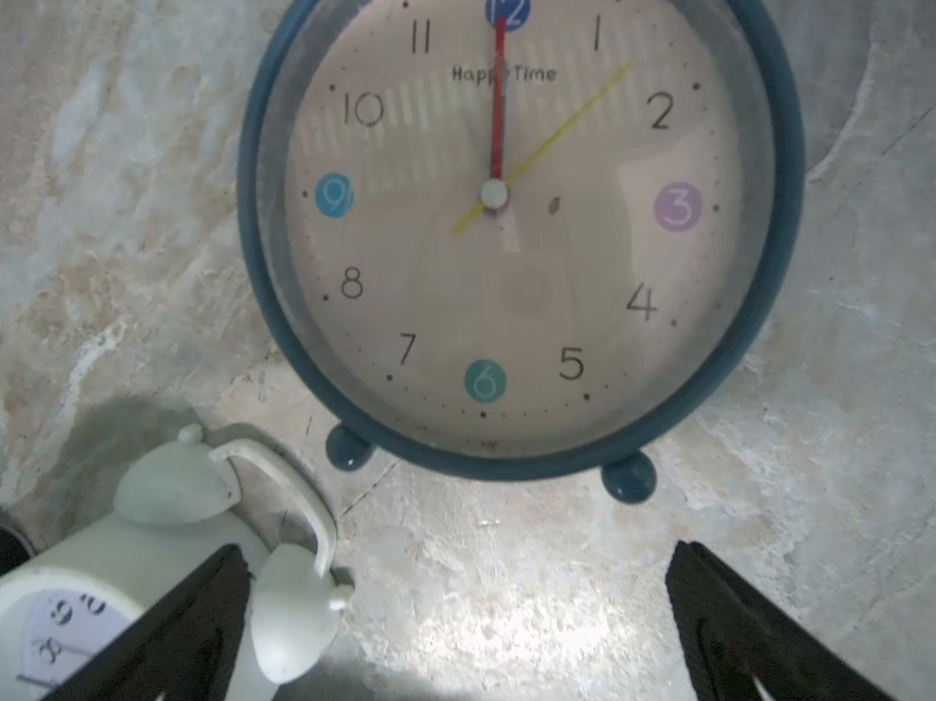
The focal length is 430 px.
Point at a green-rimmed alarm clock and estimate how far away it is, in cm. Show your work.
Position in the image: (523, 157)
Opposite edges: (240, 224), (797, 224)
Apparent span = 797 − 240 = 557 px
Physical span ≈ 14.2 cm
Depth = focal length × physical span ÷ apparent span = 430 × 14.2 ÷ 557 = 11.0 cm
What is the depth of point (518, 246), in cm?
11.9
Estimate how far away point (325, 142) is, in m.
0.124
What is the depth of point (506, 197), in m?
0.119
